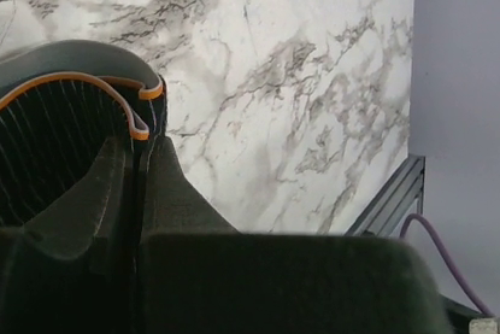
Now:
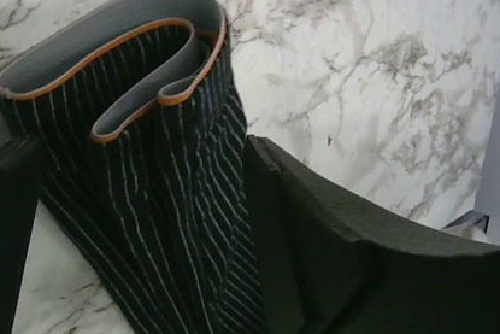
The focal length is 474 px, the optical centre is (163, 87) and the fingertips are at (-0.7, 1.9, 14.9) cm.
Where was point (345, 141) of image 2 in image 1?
[227, 195]
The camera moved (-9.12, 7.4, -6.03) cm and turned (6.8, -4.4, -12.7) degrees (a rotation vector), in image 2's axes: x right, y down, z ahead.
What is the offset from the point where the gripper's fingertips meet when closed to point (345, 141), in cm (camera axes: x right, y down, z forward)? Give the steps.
Match in image 1: (227, 195)
Lens distortion: small
Without the rotation = (227, 195) rotated by (-6.8, 4.4, 12.7) degrees = (234, 274)
Parallax in y = 274 - 141 = 133 px
Pixels from centre = 274 - 87 = 187 px
Depth = (focal length * move down - pixels from centre * move ahead) / parallax = (474 * 7.4 - 187 * (-6.03)) / 133 = (3507.6 - (-1127.61)) / 133 = 4635.21 / 133 = 34.9 cm
Right of the camera = (x - centre x) * depth / focal length = (345 - 163) * 34.9 / 474 = 13.4 cm
Down from the camera = (y - centre y) * depth / focal length = (141 - 87) * 34.9 / 474 = 4.0 cm
From the fingertips = (right, down, depth) - fingertips = (13.4, 4.0, 34.9) - (-0.7, 1.9, 14.9) = (14.1, 2.1, 20.0) cm
Would the fingertips close on that exact spot? no
